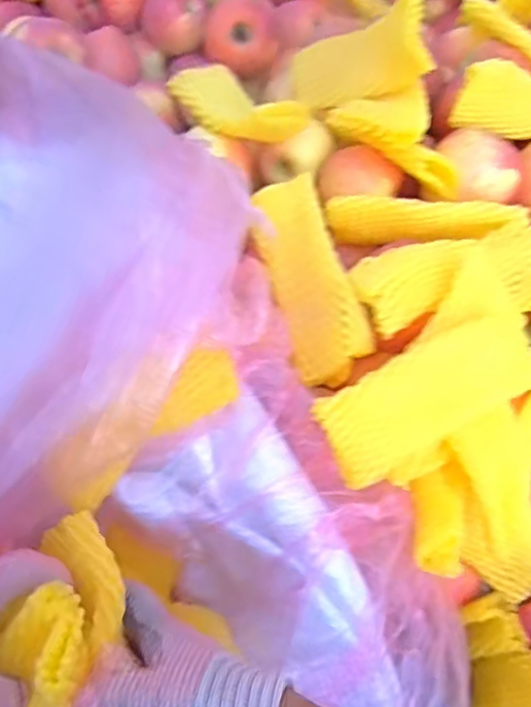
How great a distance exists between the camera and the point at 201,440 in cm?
42.7

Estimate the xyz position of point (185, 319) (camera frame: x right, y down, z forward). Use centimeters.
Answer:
(-4.5, -1.9, 34.8)

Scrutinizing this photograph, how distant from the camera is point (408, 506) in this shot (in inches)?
17.36

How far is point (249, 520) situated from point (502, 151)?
35.8 centimetres

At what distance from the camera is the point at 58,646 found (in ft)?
0.952

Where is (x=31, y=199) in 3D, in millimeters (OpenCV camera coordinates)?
(-126, -83, 330)

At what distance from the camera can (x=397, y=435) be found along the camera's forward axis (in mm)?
404

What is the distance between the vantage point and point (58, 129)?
345 millimetres

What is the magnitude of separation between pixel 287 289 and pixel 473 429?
0.167 metres

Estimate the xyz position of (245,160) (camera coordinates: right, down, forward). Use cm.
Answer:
(-1.8, -17.6, 56.2)

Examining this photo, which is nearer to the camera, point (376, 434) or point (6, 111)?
point (6, 111)

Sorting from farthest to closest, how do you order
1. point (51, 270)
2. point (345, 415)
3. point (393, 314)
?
1. point (393, 314)
2. point (345, 415)
3. point (51, 270)

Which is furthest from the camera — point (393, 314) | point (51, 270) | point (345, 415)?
point (393, 314)

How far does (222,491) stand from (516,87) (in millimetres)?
417

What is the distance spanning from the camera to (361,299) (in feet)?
1.440

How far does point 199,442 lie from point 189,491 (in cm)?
3.3

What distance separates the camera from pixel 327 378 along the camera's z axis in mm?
446

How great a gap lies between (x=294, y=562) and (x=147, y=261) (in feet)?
0.715

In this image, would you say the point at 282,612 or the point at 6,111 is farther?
the point at 282,612

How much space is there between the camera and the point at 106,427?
33.7 centimetres

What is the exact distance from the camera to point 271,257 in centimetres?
48.2

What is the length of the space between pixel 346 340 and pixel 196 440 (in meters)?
0.125

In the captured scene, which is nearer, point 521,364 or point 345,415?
point 345,415
